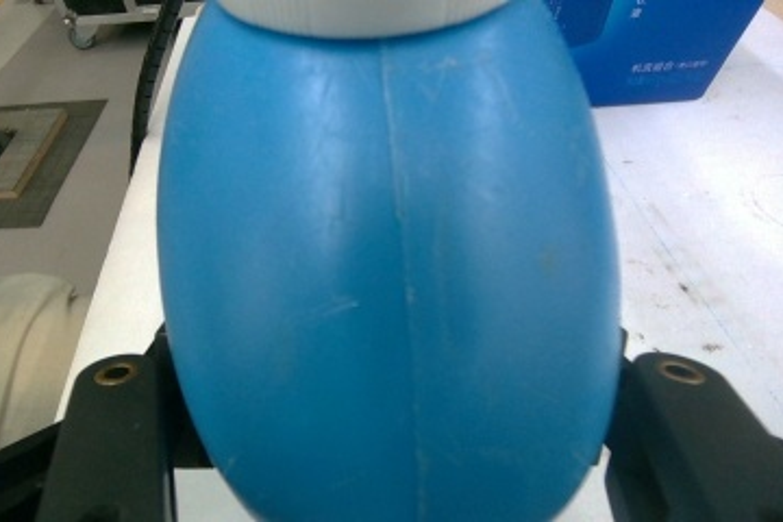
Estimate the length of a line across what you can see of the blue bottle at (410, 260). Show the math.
Actual size ≈ 6.2 cm
Edge pixels: (162, 262), (614, 259)
Size in pixels = √((614 - 162)² + (262 - 259)²) = 452 px
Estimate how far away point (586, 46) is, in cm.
28.4
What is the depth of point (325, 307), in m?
0.06
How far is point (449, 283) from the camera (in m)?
0.06
